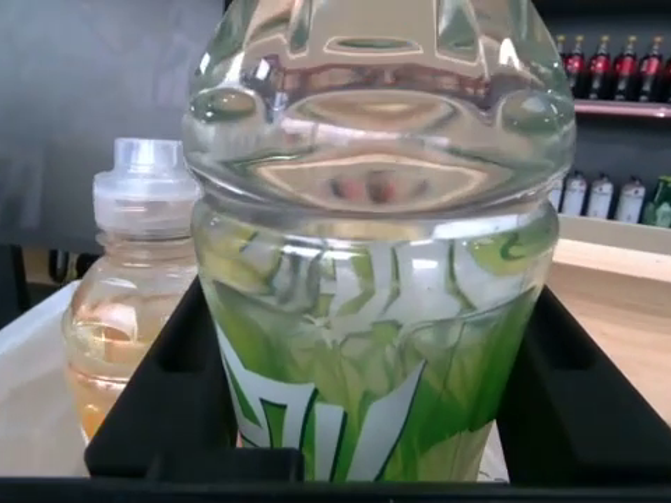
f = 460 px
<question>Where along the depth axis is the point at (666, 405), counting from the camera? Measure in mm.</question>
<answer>Approximately 420 millimetres.</answer>
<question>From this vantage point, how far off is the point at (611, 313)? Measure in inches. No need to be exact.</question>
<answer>The point at (611, 313) sits about 16 inches away.</answer>
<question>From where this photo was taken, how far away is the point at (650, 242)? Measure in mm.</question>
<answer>Depth: 336 millimetres.</answer>
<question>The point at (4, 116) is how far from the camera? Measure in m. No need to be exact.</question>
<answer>The depth is 0.46 metres.</answer>
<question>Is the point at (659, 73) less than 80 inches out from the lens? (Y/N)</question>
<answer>Y</answer>
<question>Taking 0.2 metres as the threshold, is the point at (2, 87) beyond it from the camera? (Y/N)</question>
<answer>Y</answer>
